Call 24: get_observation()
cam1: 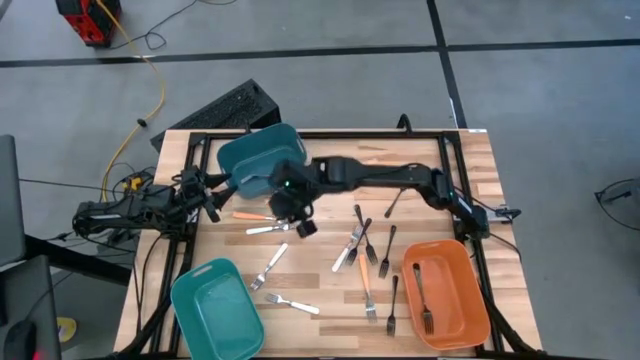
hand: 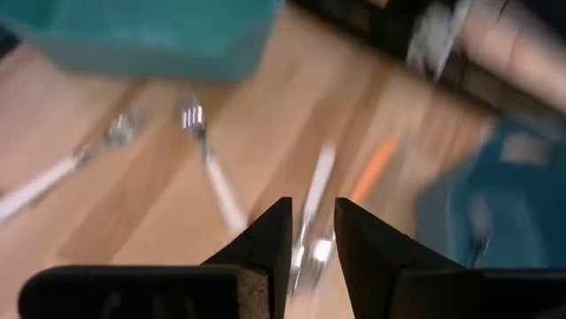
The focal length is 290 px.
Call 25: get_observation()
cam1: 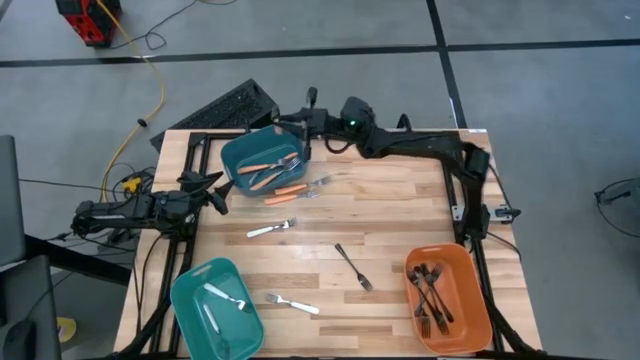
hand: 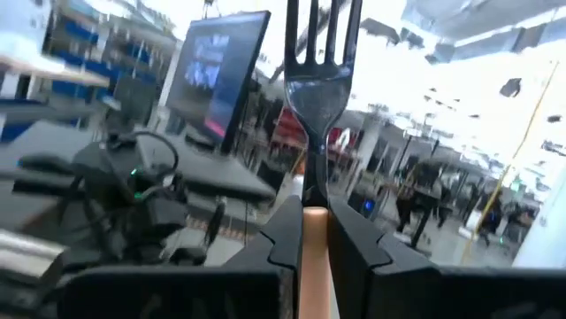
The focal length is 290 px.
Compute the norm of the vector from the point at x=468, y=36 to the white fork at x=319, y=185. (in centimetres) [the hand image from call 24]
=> 33.5
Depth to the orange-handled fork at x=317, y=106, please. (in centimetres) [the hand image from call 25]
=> 10.2
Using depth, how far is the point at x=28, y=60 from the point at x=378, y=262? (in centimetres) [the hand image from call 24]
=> 40.6
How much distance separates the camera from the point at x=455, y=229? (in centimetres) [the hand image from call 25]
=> 411.3
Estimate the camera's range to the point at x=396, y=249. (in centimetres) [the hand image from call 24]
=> 6.7
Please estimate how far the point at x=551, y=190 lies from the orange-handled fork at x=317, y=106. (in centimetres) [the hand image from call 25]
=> 477.8
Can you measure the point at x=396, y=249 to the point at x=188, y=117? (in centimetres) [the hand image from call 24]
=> 29.6
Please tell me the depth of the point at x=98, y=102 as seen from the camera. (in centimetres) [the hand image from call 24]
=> 30.7
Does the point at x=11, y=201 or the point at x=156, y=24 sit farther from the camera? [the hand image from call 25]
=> point at x=156, y=24
